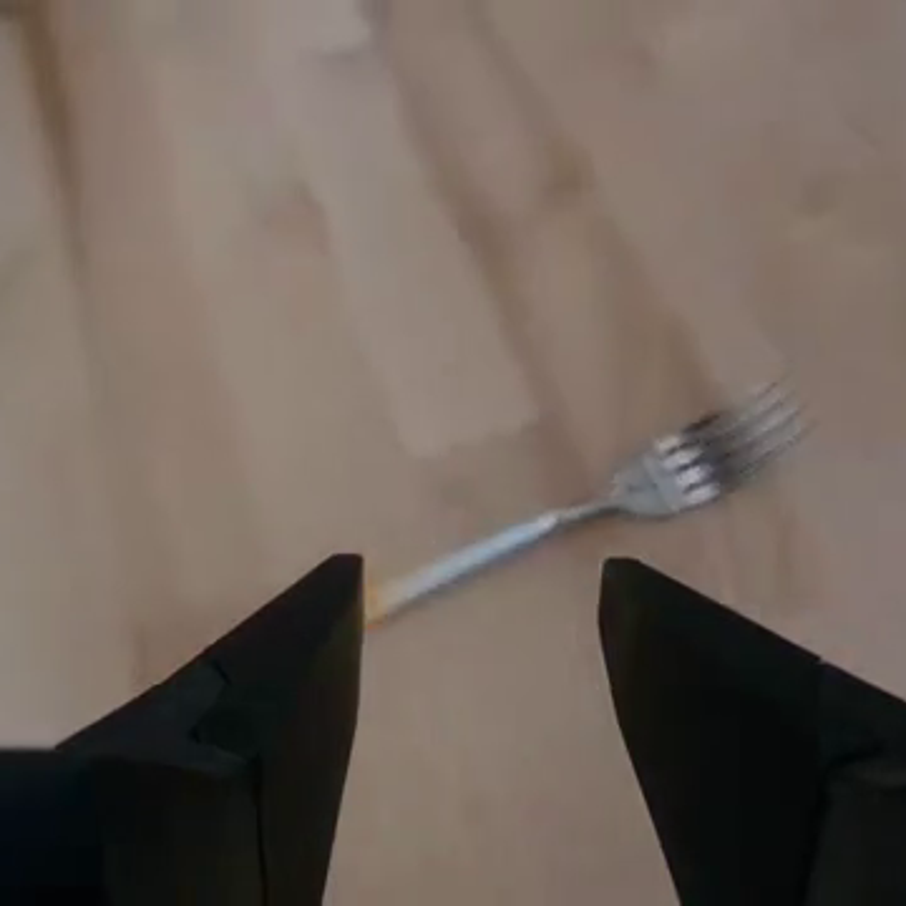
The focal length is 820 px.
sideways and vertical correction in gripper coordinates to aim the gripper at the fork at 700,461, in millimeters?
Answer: 67 mm to the right, 22 mm down.
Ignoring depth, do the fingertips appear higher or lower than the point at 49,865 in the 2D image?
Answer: Higher.
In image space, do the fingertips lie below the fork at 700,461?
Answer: Yes.
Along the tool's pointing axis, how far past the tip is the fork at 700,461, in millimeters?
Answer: 117 mm.
